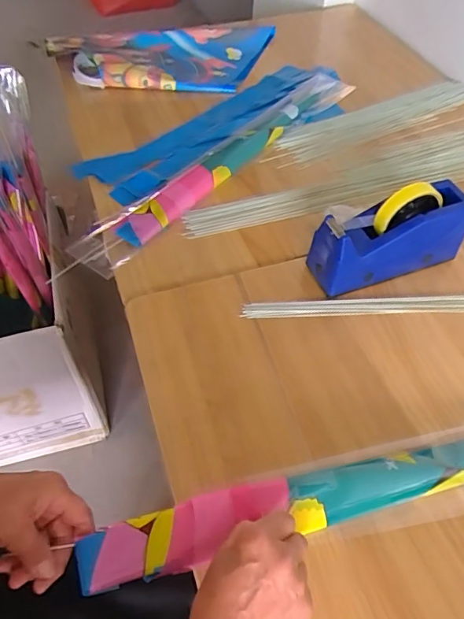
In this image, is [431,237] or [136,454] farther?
[136,454]

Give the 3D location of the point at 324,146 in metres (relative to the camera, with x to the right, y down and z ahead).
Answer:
(0.165, -0.291, 0.841)

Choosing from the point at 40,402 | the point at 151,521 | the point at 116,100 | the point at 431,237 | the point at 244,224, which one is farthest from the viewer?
the point at 116,100

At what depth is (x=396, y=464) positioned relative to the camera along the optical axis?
0.46m

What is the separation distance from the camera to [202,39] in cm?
111.5

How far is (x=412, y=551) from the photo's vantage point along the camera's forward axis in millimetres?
429

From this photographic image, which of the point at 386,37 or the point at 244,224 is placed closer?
the point at 244,224

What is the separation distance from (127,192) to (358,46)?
85.2 centimetres

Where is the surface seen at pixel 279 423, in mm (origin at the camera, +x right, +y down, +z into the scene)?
(52, 125, 519)

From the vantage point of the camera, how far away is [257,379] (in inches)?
22.06

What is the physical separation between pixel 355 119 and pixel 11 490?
2.738ft

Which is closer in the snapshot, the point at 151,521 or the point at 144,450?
the point at 151,521

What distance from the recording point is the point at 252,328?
599 mm

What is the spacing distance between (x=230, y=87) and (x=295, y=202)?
1.253ft

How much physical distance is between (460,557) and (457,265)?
1.256 feet

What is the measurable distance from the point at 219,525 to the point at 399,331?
1.084 feet

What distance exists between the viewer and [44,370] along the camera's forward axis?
779 millimetres

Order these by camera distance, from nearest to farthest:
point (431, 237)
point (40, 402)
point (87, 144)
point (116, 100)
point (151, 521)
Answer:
point (151, 521) < point (431, 237) < point (40, 402) < point (116, 100) < point (87, 144)

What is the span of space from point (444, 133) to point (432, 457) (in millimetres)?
658

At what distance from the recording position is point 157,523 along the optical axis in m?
0.41

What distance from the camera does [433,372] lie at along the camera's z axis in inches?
22.25

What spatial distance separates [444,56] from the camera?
1.57m

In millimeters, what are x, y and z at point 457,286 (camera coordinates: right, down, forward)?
(307, -32, 641)
